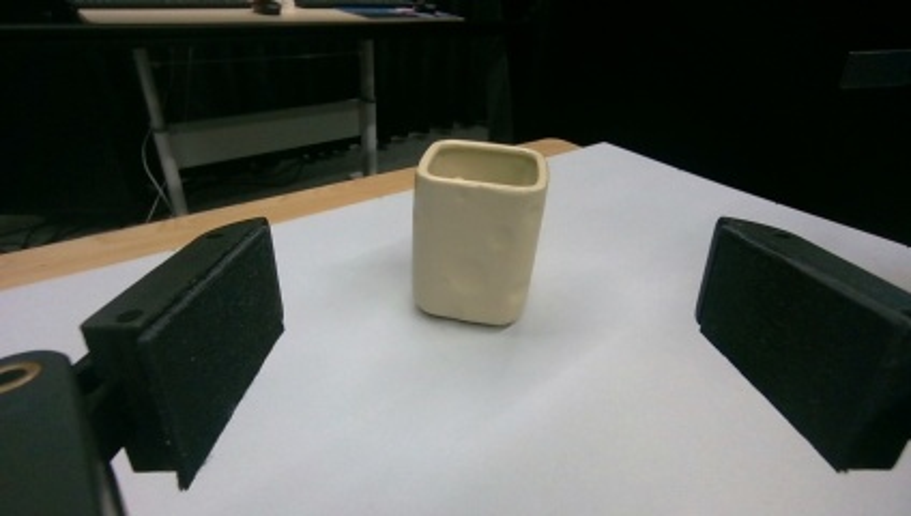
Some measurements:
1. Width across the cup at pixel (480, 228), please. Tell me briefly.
For the cup at pixel (480, 228), the width is 8.0cm.
